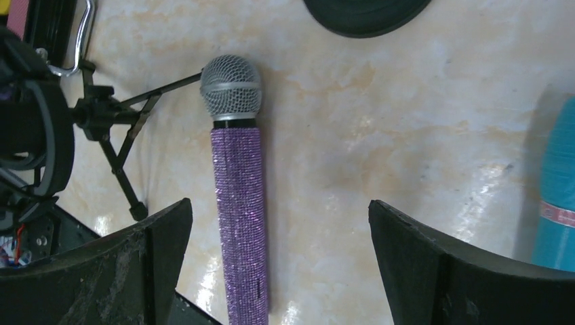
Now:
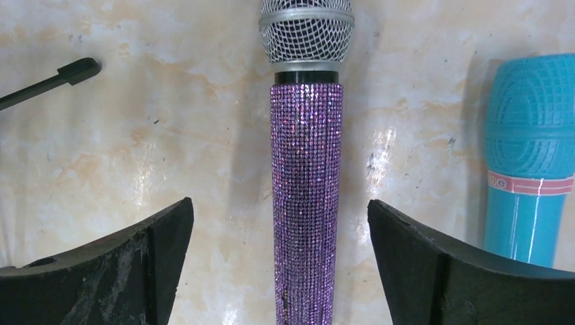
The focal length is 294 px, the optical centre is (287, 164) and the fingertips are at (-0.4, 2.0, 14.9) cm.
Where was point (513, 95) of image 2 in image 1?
[568, 129]
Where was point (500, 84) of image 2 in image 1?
[564, 118]
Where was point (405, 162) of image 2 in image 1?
[458, 178]
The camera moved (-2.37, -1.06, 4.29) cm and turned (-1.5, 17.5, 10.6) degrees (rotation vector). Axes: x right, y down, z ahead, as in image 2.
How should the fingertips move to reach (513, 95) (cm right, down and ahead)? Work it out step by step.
Match in image 1: (568, 129)
Lens distortion: small
With the camera's turn undone = (568, 129) rotated by (1.5, -17.5, -10.6) degrees = (424, 94)
Parallax in x = 424 - 513 = -89 px
Pixels from centre = 424 - 287 = 137 px
Depth = (focal length * move right - pixels from centre * move ahead) / parallax = (294 * (-2.37) - 137 * 4.29) / (-89) = (-696.78 - 587.73) / (-89) = -1284.51 / (-89) = 14.4 cm
Right of the camera: about 11.2 cm
Down from the camera: about -3.5 cm
From the fingertips = (right, down, depth) - fingertips = (11.2, -3.5, 14.4) - (-0.4, 2.0, 14.9) = (11.6, -5.5, -0.5) cm
Between the fingers? no
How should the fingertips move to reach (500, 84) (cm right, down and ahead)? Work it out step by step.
Match in image 1: (564, 118)
Lens distortion: small
With the camera's turn undone = (564, 118) rotated by (1.5, -17.5, -10.6) degrees = (420, 86)
Parallax in x = 420 - 500 = -80 px
Pixels from centre = 420 - 287 = 133 px
Depth = (focal length * move right - pixels from centre * move ahead) / parallax = (294 * (-2.37) - 133 * 4.29) / (-80) = (-696.78 - 570.57) / (-80) = -1267.35 / (-80) = 15.8 cm
Right of the camera = (x - centre x) * depth / focal length = (500 - 287) * 15.8 / 294 = 11.4 cm
Down from the camera = (y - centre y) * depth / focal length = (84 - 164) * 15.8 / 294 = -4.3 cm
From the fingertips = (right, down, depth) - fingertips = (11.4, -4.3, 15.8) - (-0.4, 2.0, 14.9) = (11.8, -6.3, 0.9) cm
Between the fingers? no
